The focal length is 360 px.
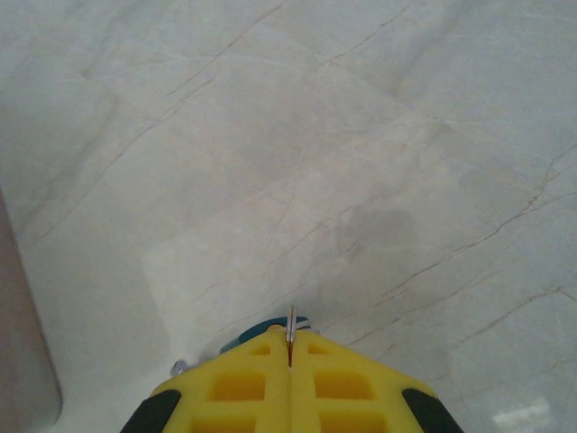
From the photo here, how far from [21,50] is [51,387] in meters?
0.161

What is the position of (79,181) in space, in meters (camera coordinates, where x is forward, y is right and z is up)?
(0.161, -0.094, 0.016)

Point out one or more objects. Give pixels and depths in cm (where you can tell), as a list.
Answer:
- pale marbled table [379, 135]: 13.1 cm
- pink tin [13, 353]: 16.4 cm
- padlock [262, 329]

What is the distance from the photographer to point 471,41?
12.5cm

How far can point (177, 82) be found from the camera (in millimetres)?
152

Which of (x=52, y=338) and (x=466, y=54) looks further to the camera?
(x=52, y=338)

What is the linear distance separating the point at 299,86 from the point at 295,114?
11 mm

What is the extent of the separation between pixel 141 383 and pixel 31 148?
122mm

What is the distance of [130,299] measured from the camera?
15.1 centimetres

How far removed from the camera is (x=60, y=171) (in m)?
0.164

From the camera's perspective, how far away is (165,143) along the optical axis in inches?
5.98

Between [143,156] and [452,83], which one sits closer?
[452,83]

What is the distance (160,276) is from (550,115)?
0.157 metres

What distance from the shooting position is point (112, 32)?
0.162m

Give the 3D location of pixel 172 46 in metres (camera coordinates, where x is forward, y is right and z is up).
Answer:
(0.154, -0.049, 0.075)

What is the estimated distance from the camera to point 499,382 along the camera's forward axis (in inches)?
4.61

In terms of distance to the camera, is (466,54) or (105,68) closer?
(466,54)

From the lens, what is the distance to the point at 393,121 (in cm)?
13.0
